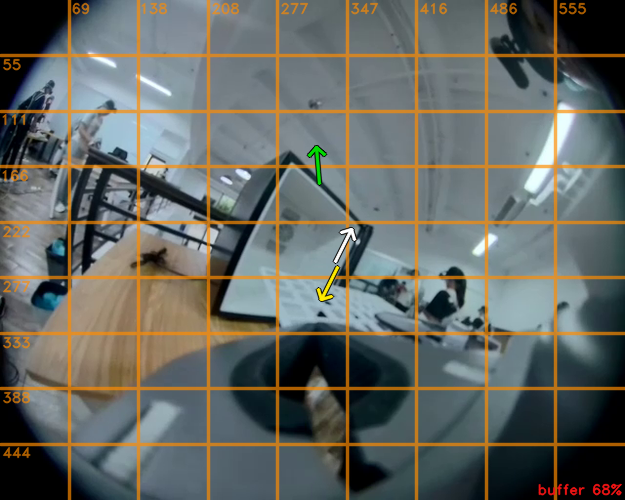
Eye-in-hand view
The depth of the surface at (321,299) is 0.22 metres.
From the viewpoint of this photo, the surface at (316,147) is 3.09 metres away.
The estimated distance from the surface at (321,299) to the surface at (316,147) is 3.82 metres.
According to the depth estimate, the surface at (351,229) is 0.58 metres from the camera.
